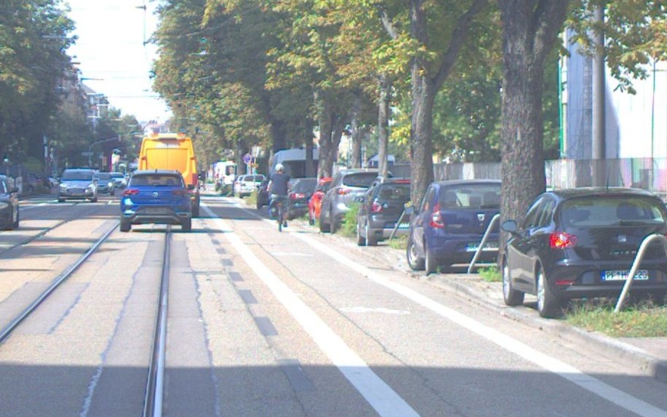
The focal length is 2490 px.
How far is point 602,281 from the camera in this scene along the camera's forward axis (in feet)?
90.7

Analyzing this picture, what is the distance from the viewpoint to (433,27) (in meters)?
48.4

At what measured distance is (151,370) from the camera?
62.8 ft

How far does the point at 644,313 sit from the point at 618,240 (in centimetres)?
294

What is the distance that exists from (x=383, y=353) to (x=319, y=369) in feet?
7.58

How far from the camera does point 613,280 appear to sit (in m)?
27.5

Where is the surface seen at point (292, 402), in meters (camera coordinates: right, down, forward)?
(-0.27, 1.28, 16.66)

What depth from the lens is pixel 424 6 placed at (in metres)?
50.1

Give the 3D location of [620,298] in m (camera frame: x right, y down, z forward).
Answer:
(3.14, 0.97, 27.50)

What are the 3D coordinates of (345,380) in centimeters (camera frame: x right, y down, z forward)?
(9, 126, 1835)

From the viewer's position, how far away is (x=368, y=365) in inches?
786

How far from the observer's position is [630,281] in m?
27.5

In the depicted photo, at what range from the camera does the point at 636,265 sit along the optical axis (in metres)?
27.5

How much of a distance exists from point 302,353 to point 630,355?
319 centimetres

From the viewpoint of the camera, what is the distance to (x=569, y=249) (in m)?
27.6

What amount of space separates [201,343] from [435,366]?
2.88 meters
